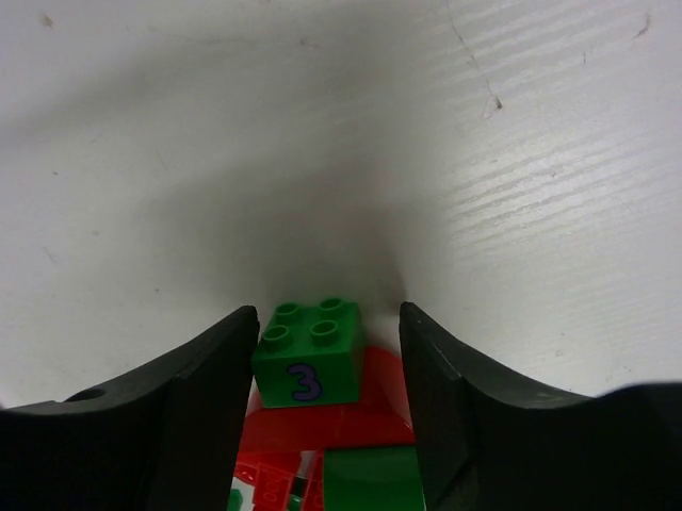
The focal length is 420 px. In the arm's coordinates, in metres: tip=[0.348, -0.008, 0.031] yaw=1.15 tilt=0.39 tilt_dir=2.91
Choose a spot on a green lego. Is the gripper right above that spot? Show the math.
Green lego: pixel (309, 357)
Spot straight below the gripper: (328, 312)
Gap right in the image ≈ -0.003 m
Gap up in the image ≈ 0.003 m
Image right, in the arm's axes = (cos(yaw), sin(yaw)) = (cos(1.15), sin(1.15)) = (0.408, 0.913)
Image up, in the arm's axes = (-sin(yaw), cos(yaw)) = (-0.913, 0.408)
Move = gap right × image right + gap up × image up = -0.003 × (0.408, 0.913) + 0.003 × (-0.913, 0.408) = (-0.004, -0.002) m
Goal = tip + move = (0.348, -0.008) + (-0.004, -0.002) = (0.344, -0.010) m
Distance to move = √((-0.004)² + (-0.002)²) = 0.004 m
Lined up (within 0.02 m)? 0.004 < 0.02, so yes
